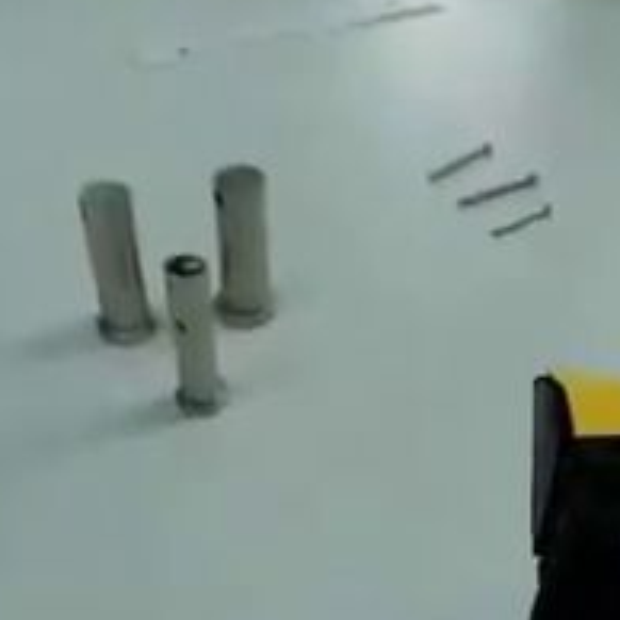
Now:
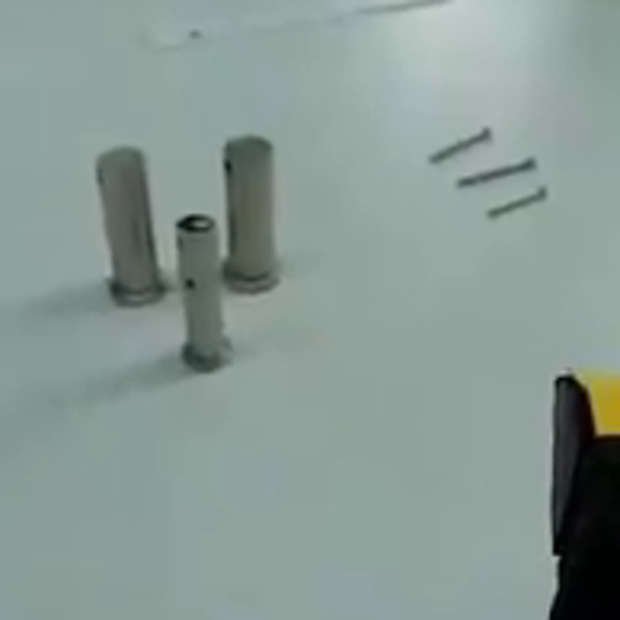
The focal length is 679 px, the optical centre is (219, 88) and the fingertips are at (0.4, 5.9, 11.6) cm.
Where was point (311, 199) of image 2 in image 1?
[304, 222]
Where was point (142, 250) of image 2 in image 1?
[130, 285]
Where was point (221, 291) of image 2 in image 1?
[215, 327]
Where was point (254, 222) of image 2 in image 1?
[247, 255]
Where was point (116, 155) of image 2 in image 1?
[100, 189]
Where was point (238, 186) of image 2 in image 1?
[229, 219]
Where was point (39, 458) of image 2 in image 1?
[31, 505]
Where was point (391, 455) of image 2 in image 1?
[394, 496]
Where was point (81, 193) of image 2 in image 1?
[65, 226]
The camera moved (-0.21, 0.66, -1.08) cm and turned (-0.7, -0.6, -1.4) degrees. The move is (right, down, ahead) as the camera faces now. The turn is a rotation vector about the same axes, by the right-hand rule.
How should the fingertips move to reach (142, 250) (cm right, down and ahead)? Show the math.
Same point in image 1: (130, 285)
Lens distortion: small
With the camera's turn undone = (130, 285) rotated by (0.7, 0.6, 1.4) degrees = (133, 274)
Shift in y = 274 - 250 = 24 px
Pixels from centre = 274 - 88 = 186 px
Depth = (focal length * move down - pixels from centre * move ahead) / shift = (679 * 0.66 - 186 * (-1.08)) / 24 = (448.14 - (-200.88)) / 24 = 649.02 / 24 = 27.0 cm
Right of the camera: about -3.1 cm
Down from the camera: about 6.6 cm
Offset = (right, down, depth) - fingertips = (-3.1, 6.6, 27.0) - (0.4, 5.9, 11.6) = (-3.5, 0.7, 15.4) cm
Would closing now pinch that exact spot? no
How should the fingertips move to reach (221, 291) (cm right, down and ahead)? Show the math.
Same point in image 1: (215, 327)
Lens distortion: too large to triangulate
Depth: about 22.6 cm
Right of the camera: about 0.1 cm
Down from the camera: about 7.0 cm
Offset = (right, down, depth) - fingertips = (0.1, 7.0, 22.6) - (0.4, 5.9, 11.6) = (-0.3, 1.1, 11.0) cm
Would closing now pinch that exact spot? no
